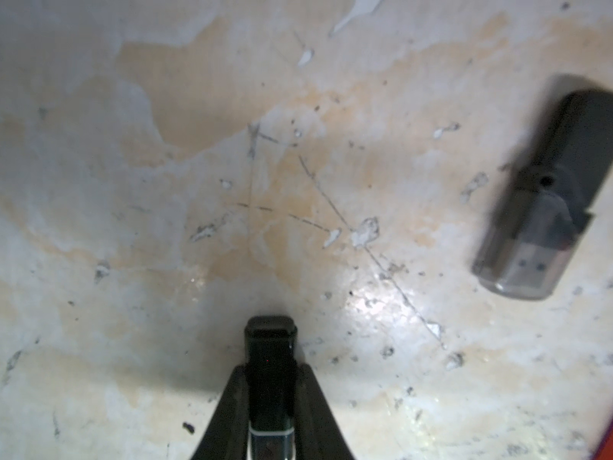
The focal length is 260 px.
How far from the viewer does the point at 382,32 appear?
67 mm

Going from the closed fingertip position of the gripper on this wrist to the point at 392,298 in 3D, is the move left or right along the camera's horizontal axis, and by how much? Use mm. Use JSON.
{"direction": "right", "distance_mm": 37}

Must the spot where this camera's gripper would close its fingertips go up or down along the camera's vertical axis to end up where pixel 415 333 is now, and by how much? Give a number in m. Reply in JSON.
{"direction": "up", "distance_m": 0.017}

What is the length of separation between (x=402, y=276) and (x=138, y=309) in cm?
8.8

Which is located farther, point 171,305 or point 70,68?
point 171,305

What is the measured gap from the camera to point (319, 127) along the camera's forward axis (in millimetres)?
72

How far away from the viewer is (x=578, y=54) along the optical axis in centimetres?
7.2

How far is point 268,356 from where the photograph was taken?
0.080 m

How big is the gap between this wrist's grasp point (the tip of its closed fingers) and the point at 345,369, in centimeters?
2.3

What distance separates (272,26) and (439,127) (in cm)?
5.1

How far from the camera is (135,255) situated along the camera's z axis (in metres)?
0.077

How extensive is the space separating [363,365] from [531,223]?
65mm

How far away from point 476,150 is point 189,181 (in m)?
0.082

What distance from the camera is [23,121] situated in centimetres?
6.4

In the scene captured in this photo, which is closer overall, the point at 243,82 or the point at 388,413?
the point at 243,82

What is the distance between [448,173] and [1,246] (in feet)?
0.457

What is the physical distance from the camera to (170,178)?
2.82 inches

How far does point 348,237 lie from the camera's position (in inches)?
3.19

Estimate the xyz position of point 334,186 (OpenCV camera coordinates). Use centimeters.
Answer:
(0.8, -1.2, 7.6)

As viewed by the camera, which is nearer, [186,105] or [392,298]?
[186,105]

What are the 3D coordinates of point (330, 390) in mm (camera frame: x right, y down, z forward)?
(8, 56, 97)

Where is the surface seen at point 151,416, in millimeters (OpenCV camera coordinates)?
(-61, 68, 95)

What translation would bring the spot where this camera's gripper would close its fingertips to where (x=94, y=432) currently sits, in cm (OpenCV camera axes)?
(-7.6, 2.6, 0.0)

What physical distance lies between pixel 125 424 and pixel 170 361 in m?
0.036

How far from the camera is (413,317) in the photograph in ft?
0.298
